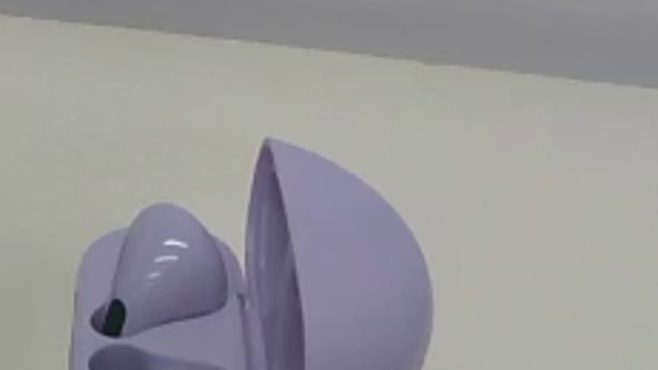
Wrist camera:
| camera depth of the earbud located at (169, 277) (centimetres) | 13.1 |
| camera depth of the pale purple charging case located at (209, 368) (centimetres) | 12.4 |
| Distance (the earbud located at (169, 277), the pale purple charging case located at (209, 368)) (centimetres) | 1.4 |
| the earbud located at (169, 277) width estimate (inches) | 0.5 |
